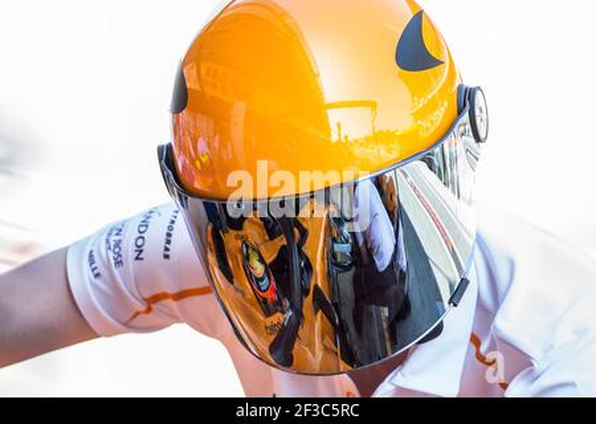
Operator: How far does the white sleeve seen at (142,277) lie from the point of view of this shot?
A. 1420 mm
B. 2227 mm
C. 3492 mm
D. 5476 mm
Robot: A
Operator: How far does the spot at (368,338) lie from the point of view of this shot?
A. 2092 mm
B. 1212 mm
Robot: B
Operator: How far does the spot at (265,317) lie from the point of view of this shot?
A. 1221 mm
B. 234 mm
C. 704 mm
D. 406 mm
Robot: A
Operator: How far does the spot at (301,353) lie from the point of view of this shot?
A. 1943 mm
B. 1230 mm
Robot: B
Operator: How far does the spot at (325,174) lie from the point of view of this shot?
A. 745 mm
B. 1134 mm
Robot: B
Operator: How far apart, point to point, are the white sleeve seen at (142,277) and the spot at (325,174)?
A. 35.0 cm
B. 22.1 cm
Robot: A
